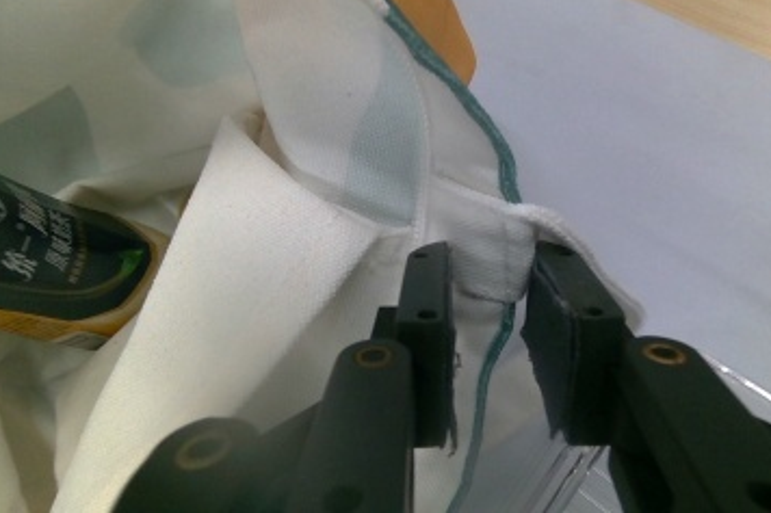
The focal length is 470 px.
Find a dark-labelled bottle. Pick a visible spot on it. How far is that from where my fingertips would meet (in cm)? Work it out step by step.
Where the fingertips would meet: at (484, 288), depth ≈ 11.2 cm
Dark-labelled bottle: at (57, 278), depth ≈ 16.1 cm
Ahead = object depth - fingertip depth = 16.1 - 11.2 = 4.9 cm
Right of the fingertips ≈ -14.4 cm
Down from the fingertips ≈ 0.0 cm
Straight-line distance = √(ahead² + right² + down²) = √(4.9² + (-14.4)² + 0.0²) = 15.2 cm
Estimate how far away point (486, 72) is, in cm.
24.2
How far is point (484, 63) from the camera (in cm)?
24.4
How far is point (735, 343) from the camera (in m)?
0.195
